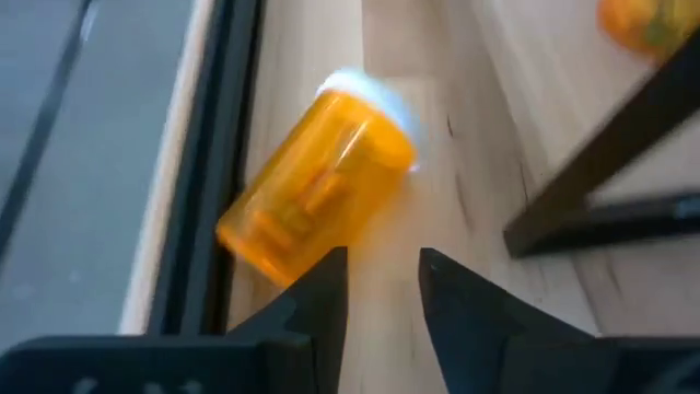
**Looking down the gripper's axis, how far ahead of the tips is the orange medicine bottle at x=343, y=159? No need to be exact. Write numbers in words.**
One centimetre.

**In the image from the wrist camera, what shift lines the gripper up on the orange medicine bottle at x=343, y=159? No need to be exact. Write numbers in words.**
Left one centimetre and up three centimetres.

